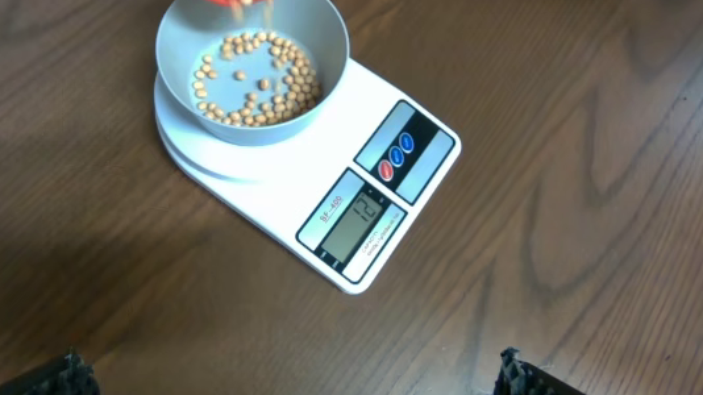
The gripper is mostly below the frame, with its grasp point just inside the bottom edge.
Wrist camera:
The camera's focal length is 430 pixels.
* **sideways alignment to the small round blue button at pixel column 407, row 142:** Right by 8.4 cm
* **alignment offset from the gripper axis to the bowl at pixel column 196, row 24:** Left by 6.9 cm; up by 7.2 cm
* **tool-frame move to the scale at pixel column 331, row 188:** Right by 2.4 cm; down by 3.5 cm; forward by 22.0 cm
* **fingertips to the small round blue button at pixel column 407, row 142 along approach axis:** 25.1 cm
